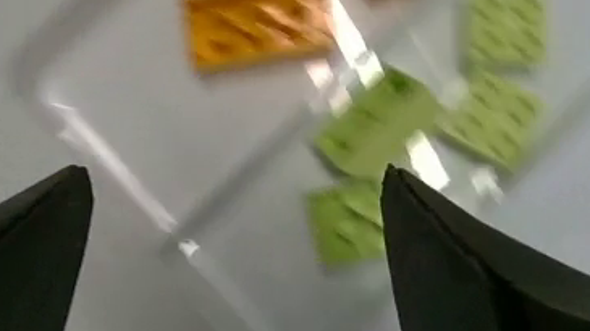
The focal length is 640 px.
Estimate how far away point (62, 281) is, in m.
0.133
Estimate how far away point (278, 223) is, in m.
0.286
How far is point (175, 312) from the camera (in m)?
0.288
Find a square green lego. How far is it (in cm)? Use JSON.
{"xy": [505, 18], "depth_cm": 26.9}
